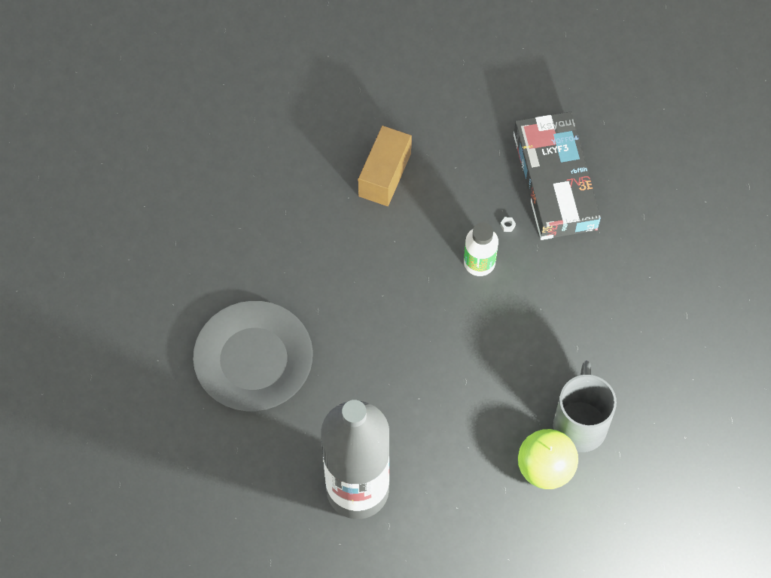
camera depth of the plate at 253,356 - 2.45 m
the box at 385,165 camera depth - 2.52 m
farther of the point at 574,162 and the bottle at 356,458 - the point at 574,162
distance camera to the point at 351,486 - 2.22 m
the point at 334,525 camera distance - 2.35 m
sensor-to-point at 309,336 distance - 2.47 m
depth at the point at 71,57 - 2.67 m
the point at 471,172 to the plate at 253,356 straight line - 0.45 m
